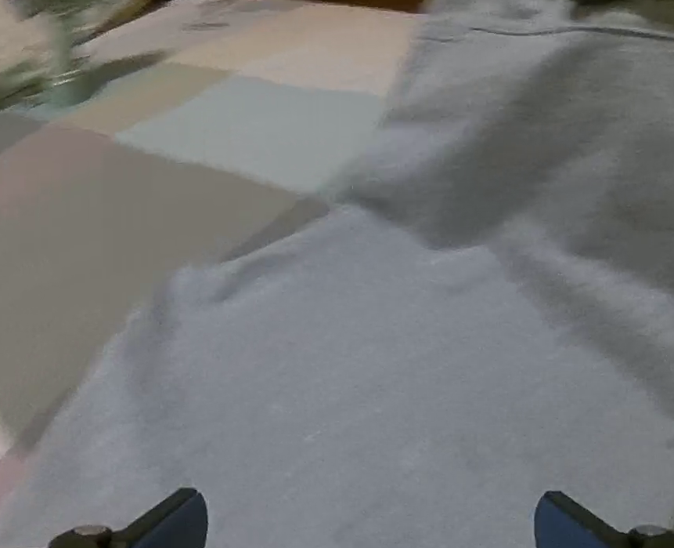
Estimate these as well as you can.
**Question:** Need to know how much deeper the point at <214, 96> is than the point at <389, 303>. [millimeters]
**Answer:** 263 millimeters

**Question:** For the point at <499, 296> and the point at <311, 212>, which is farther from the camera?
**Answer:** the point at <311, 212>

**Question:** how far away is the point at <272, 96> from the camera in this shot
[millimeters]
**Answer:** 542 millimeters

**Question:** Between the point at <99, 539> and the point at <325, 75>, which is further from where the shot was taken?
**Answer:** the point at <325, 75>

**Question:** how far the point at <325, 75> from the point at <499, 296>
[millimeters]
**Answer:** 370 millimeters

